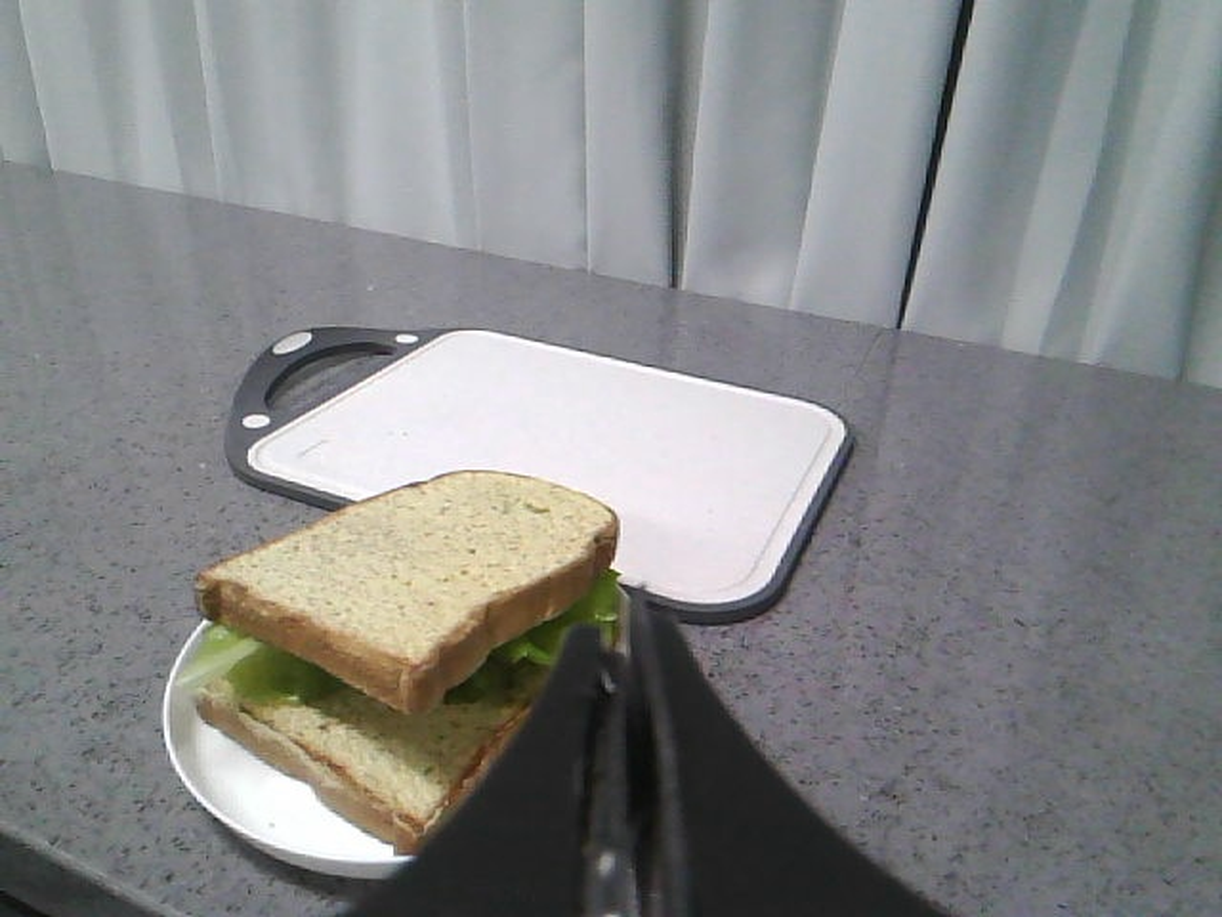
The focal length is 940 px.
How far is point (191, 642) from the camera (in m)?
0.373
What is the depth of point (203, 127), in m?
0.975
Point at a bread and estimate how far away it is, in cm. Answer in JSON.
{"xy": [396, 593], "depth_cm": 33.0}
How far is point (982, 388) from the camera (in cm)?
67.1
